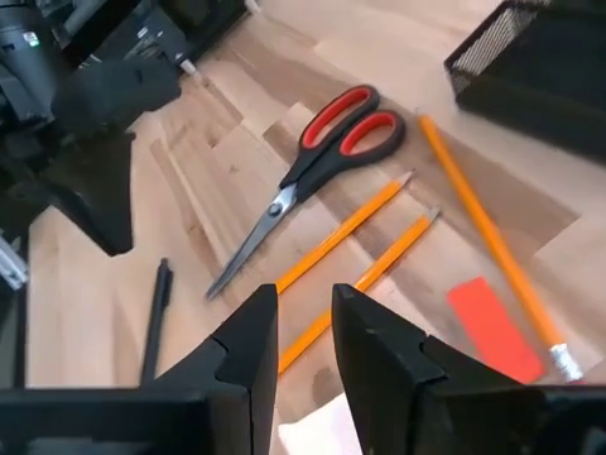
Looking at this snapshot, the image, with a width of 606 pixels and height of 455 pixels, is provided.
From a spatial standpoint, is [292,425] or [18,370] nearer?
[292,425]

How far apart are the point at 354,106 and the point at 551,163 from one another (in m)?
0.143

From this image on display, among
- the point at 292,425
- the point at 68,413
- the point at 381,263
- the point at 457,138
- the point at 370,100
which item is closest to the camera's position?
the point at 68,413

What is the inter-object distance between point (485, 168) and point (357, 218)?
7.7 cm

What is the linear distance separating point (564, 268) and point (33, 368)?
0.427 m

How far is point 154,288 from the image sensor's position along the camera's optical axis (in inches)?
12.73

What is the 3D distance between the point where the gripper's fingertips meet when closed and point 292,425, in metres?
0.133

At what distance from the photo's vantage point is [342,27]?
1.258 feet

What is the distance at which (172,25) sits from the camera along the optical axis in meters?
0.518

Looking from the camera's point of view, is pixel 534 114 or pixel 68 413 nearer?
pixel 68 413

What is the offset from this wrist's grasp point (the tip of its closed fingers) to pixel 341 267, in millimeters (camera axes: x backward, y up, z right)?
(-146, -6, 21)

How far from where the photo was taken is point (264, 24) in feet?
1.525

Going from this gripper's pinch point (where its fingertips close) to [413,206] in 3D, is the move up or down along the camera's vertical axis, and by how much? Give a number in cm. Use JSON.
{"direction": "up", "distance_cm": 3.1}

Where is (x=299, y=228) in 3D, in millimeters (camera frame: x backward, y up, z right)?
(-289, 0, -3)

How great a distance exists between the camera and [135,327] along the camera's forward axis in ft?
1.060

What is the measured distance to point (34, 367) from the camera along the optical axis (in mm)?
366

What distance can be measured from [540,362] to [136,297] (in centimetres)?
29.1

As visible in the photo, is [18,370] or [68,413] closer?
[68,413]

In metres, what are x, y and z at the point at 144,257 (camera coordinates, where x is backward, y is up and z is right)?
(-0.363, -0.027, -0.145)

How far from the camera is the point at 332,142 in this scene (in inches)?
11.85

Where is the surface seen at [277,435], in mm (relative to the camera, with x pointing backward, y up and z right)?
(-222, -113, -14)

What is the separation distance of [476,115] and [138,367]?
29.2cm

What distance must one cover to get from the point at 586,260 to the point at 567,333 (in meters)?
0.035

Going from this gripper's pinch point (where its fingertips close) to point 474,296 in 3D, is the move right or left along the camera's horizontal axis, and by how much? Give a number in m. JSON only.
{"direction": "right", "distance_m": 0.081}

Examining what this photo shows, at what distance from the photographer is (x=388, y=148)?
0.275m

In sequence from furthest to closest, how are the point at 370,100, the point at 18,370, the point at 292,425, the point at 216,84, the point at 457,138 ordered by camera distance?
the point at 216,84
the point at 18,370
the point at 370,100
the point at 457,138
the point at 292,425

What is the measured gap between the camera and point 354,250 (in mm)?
257
